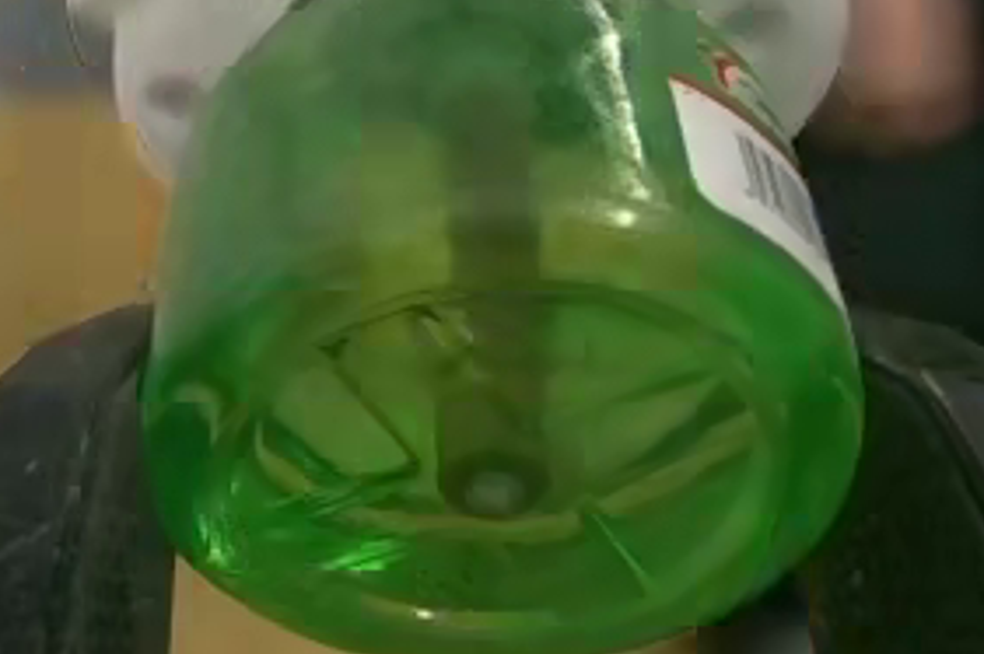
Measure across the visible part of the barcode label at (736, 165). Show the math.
True size ≈ 1.3 cm
Endpoints: (675, 105), (829, 258)
Apparent size = √((829 - 675)² + (258 - 105)²) = 217 px
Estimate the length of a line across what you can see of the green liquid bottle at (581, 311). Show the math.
True size ≈ 3.8 cm
Endpoints: (159, 311), (842, 311)
Apparent size = 842 - 159 = 683 px
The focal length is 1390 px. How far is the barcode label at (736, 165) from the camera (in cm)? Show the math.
Distance from the camera = focal length × true size / apparent size = 1390 × 1.3 / 217 = 8.3 cm
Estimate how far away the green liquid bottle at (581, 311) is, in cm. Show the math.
Distance from the camera = focal length × true size / apparent size = 1390 × 3.8 / 683 = 7.7 cm
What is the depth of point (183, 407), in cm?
7.7
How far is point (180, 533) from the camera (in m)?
0.083
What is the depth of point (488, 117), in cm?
7.7
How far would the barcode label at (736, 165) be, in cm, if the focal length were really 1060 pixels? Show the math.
Distance from the camera = focal length × true size / apparent size = 1060 × 1.3 / 217 = 6.4 cm
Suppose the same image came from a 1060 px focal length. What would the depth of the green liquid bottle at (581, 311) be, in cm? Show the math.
Distance from the camera = focal length × true size / apparent size = 1060 × 3.8 / 683 = 5.9 cm
